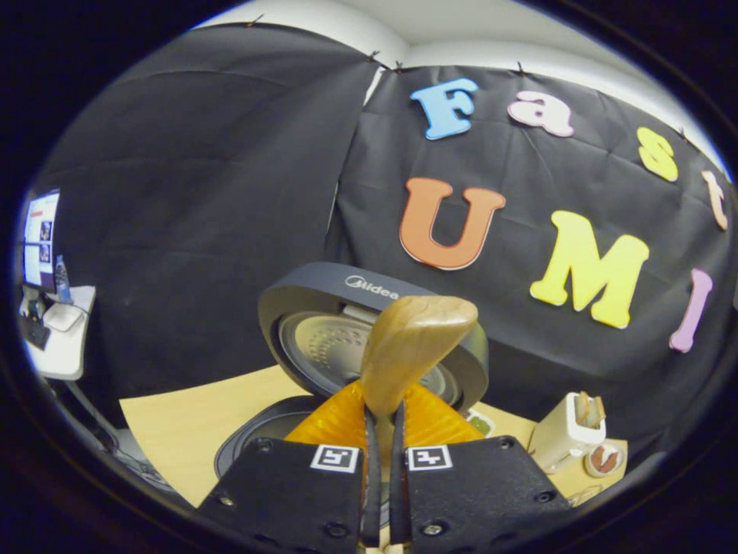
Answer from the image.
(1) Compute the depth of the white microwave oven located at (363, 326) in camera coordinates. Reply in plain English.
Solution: I don't see a white microwave oven.
(2) What's the range from the camera to the spot at pixel (412, 424)? Reply in plain English.
Solution: The camera is 3.4 inches from the spot at pixel (412, 424).
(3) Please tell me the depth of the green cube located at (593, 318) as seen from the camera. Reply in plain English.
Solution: This photo doesn't show any green cube.
(4) Which one's further back, the spot at pixel (468, 381) or the spot at pixel (279, 115)? Reply in plain English.
Solution: The spot at pixel (279, 115), it's more distant.
